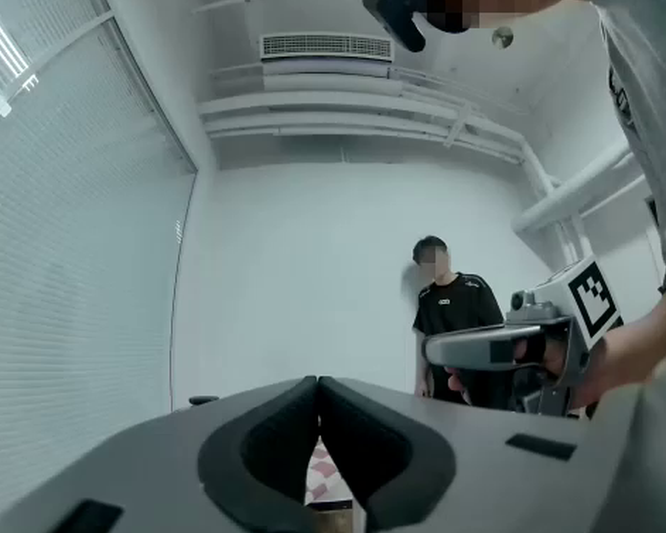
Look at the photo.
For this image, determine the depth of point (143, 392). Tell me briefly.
I'd estimate 63.4 cm.
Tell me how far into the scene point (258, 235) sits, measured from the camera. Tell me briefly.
That's 142.1 cm.
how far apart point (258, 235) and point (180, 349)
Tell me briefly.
approx 88.4 cm
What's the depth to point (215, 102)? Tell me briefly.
I'd estimate 111.0 cm.
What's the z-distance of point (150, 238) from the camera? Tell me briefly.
Depth: 80.3 cm.
